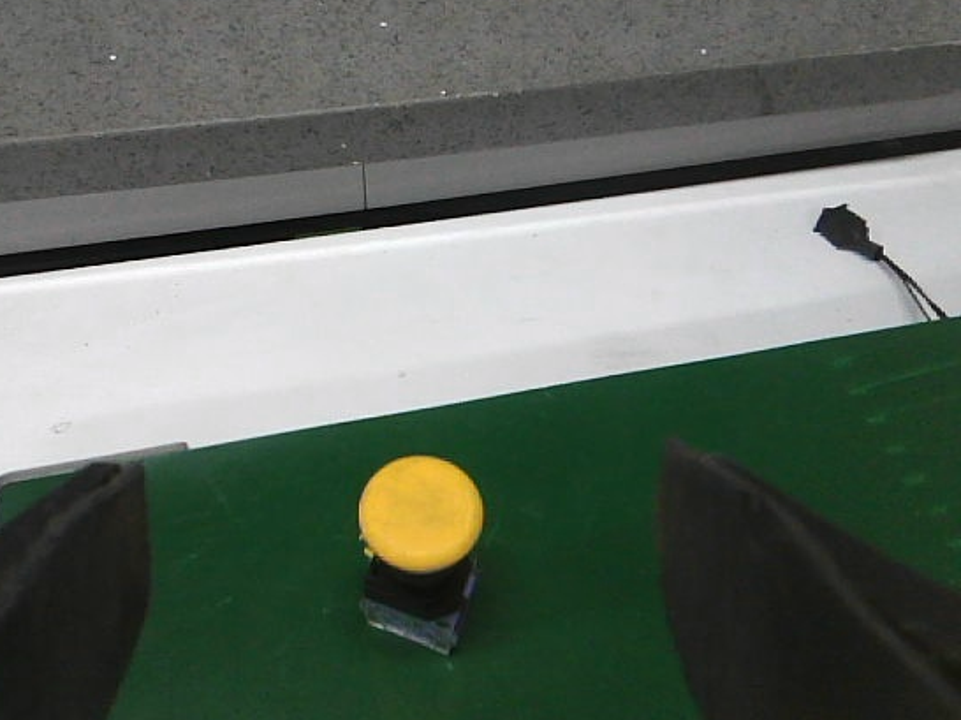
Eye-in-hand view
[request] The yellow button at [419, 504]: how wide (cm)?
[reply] Looks like 3.8 cm.
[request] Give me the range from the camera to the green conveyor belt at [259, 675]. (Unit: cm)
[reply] 30.2 cm.
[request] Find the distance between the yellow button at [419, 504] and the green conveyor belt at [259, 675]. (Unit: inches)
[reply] Approximately 3.7 in.
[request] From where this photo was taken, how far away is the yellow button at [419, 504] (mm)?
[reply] Around 265 mm.
